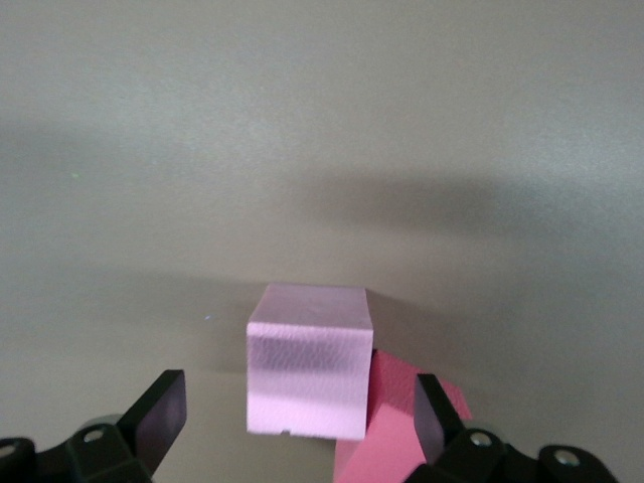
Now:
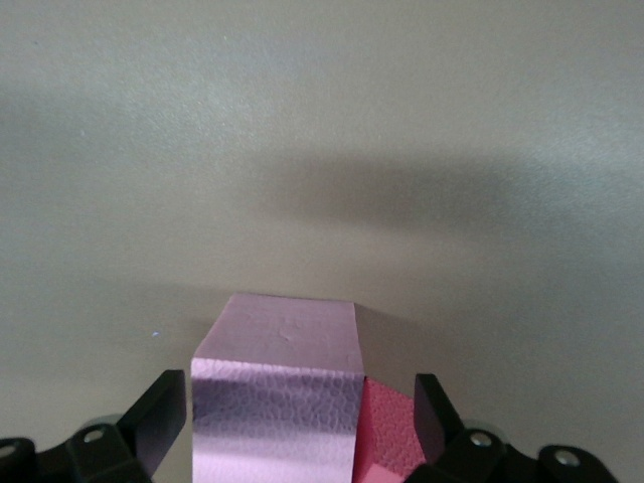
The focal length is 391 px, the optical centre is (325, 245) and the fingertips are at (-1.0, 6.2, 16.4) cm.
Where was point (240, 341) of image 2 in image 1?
[281, 312]
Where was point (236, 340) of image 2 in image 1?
[278, 312]
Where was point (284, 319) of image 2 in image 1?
[311, 299]
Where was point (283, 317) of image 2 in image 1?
[310, 298]
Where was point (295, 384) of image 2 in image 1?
[323, 340]
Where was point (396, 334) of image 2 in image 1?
[401, 313]
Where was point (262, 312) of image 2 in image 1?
[294, 295]
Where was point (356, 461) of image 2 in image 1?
[369, 402]
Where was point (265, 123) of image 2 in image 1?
[292, 150]
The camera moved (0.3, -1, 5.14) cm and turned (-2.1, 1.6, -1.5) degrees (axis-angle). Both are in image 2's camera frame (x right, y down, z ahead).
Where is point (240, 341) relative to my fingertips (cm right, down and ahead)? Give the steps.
Match in image 1: (281, 312)
Lens distortion: small
With the camera's turn undone = (281, 312) rotated by (2.1, -1.6, 1.5) degrees = (269, 296)
Disparity in y = 296 - 341 = -45 px
Pixels from centre = 296 - 245 = 51 px
Depth = (focal length · move down - pixels from centre · move ahead) / disparity = (391 · (-1) - 51 · 5.14) / (-45) = (-391 - 262.14) / (-45) = -653.14 / (-45) = 14.5 cm
Right of the camera = (x - centre x) · depth / focal length = (240 - 325) · 14.5 / 391 = -3.2 cm
Down from the camera = (y - centre y) · depth / focal length = (341 - 245) · 14.5 / 391 = 3.6 cm
From the fingertips = (right, down, depth) - fingertips = (-3.2, 3.6, 14.5) - (-1.0, 6.2, 16.4) = (-2.2, -2.6, -1.9) cm
Between the fingers? no
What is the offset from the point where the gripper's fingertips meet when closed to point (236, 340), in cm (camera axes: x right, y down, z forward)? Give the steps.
Match in image 1: (278, 312)
Lens distortion: small
With the camera's turn undone = (278, 312) rotated by (2.1, -1.6, 1.5) degrees = (266, 296)
Disparity in y = 296 - 340 = -44 px
Pixels from centre = 296 - 245 = 51 px
Depth = (focal length · move down - pixels from centre · move ahead) / disparity = (391 · (-1) - 51 · 5.14) / (-44) = (-391 - 262.14) / (-44) = -653.14 / (-44) = 14.8 cm
Right of the camera = (x - centre x) · depth / focal length = (236 - 325) · 14.8 / 391 = -3.4 cm
Down from the camera = (y - centre y) · depth / focal length = (340 - 245) · 14.8 / 391 = 3.6 cm
From the fingertips = (right, down, depth) - fingertips = (-3.4, 3.6, 14.8) - (-1.0, 6.2, 16.4) = (-2.4, -2.6, -1.6) cm
Between the fingers? no
